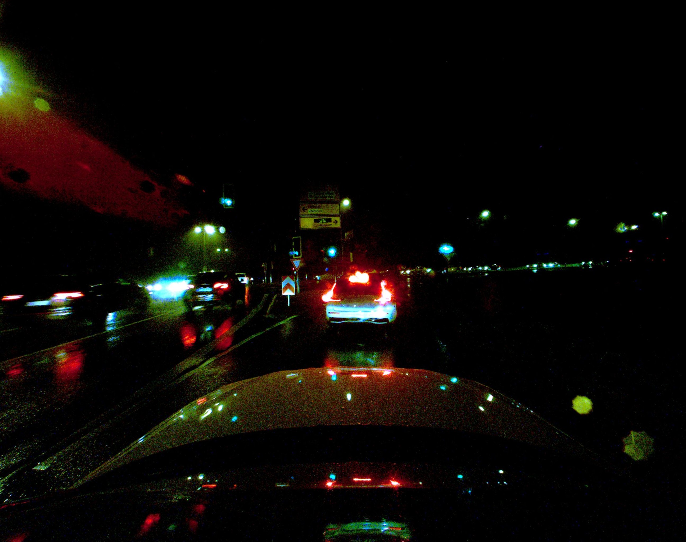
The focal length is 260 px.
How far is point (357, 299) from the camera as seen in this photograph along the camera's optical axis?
608cm

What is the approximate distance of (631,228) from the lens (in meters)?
23.6

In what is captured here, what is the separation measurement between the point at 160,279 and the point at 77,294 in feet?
9.58

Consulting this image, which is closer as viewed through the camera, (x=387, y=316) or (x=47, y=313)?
(x=387, y=316)

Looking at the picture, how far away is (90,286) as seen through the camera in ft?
25.9

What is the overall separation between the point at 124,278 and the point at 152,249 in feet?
118

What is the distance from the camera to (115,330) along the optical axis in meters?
7.16

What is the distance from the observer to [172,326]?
7.36 metres

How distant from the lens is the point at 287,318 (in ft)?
26.6

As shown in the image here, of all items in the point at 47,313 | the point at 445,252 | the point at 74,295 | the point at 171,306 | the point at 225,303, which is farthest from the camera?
the point at 445,252

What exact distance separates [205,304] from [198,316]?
585 mm

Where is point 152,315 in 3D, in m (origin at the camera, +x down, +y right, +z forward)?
(1.63, -7.01, 9.20)

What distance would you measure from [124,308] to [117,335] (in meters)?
3.03

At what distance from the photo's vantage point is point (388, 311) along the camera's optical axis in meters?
6.04

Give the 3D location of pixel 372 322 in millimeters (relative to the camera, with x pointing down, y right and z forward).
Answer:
(1282, 599, 6282)

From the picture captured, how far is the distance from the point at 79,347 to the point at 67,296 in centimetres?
280

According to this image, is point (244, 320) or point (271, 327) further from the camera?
point (244, 320)

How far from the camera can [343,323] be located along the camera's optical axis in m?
6.03

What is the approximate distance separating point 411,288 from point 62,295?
16.4m

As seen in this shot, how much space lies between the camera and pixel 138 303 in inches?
403

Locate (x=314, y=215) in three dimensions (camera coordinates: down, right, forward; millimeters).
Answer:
(-3251, -2042, 15534)

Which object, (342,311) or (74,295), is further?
(74,295)

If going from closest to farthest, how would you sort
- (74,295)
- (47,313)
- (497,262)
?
1. (47,313)
2. (74,295)
3. (497,262)
